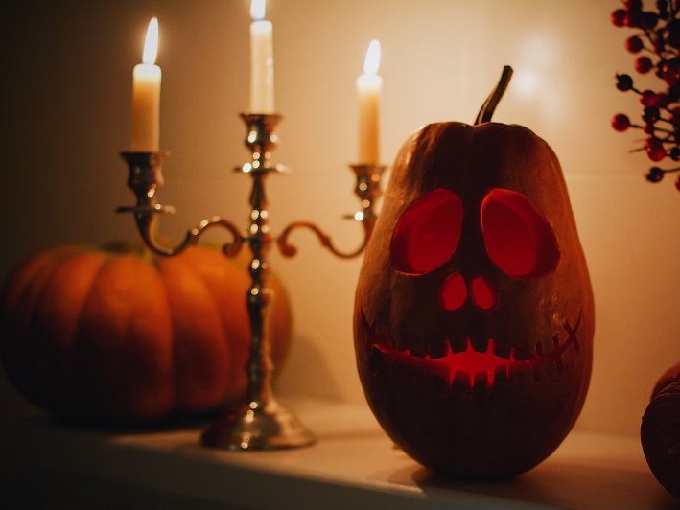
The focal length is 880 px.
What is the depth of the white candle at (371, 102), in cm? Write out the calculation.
Opposite edges: (371, 40), (371, 165)
Physical span ≈ 13.7 cm
Span in pixels = 165 - 40 = 125 px
Distance = focal length * physical span / span in pixels = 880 * 13.7 / 125 = 96.4 cm
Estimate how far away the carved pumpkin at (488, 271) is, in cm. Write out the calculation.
Opposite edges: (506, 67), (503, 480)
Physical span ≈ 35.3 cm
Span in pixels = sqrt((506 - 503)^2 + (480 - 67)^2) = 413 px
Distance = focal length * physical span / span in pixels = 880 * 35.3 / 413 = 75.2 cm
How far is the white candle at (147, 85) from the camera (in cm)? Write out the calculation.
Opposite edges: (150, 19), (146, 153)
Physical span ≈ 13.6 cm
Span in pixels = sqrt((150 - 146)^2 + (153 - 19)^2) = 134 px
Distance = focal length * physical span / span in pixels = 880 * 13.6 / 134 = 89.3 cm
